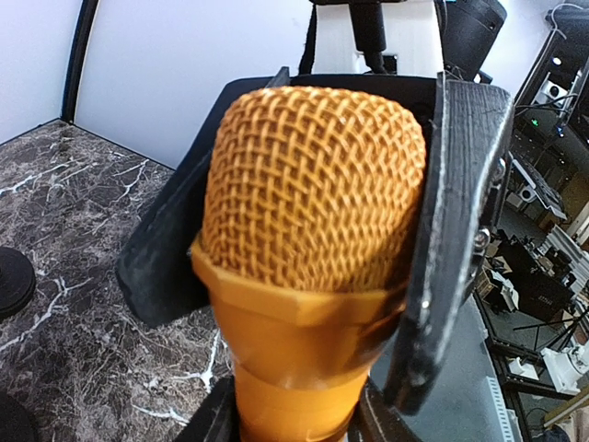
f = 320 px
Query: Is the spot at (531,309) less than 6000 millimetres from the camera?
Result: yes
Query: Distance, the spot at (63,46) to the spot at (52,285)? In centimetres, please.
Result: 59.7
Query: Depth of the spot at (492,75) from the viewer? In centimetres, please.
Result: 53.6
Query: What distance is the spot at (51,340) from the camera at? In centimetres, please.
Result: 28.1
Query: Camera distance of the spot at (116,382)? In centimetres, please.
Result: 28.8
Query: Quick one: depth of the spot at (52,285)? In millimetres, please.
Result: 334
